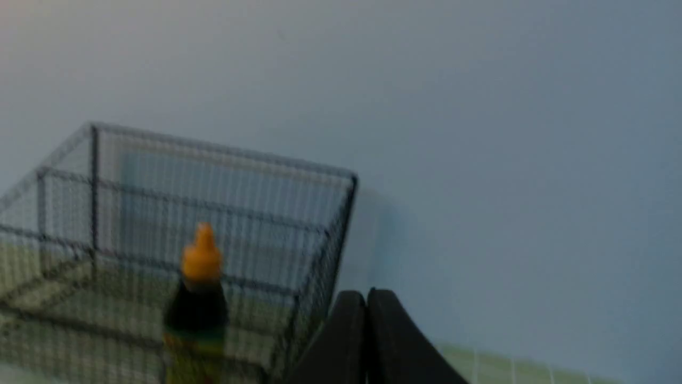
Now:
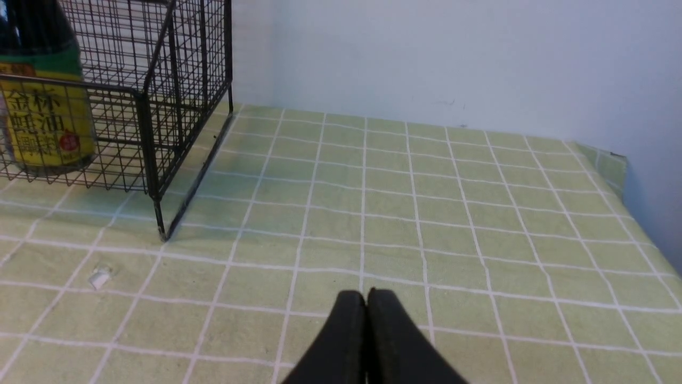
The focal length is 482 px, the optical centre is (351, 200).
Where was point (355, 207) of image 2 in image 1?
out of view
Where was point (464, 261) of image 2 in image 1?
out of view
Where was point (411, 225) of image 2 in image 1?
out of view
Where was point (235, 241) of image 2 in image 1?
out of view
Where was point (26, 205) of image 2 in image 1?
out of view
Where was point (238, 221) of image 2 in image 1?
out of view
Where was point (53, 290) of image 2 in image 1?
out of view
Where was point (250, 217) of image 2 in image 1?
out of view
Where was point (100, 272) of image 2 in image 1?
out of view
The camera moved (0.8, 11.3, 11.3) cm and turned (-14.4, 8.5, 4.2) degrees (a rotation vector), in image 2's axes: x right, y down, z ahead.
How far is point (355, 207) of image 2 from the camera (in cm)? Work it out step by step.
Same point in image 1: out of view, so can't triangulate
Depth ≈ 41.4 cm
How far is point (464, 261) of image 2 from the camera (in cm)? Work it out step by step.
Same point in image 1: out of view, so can't triangulate
Depth ≈ 37.3 cm
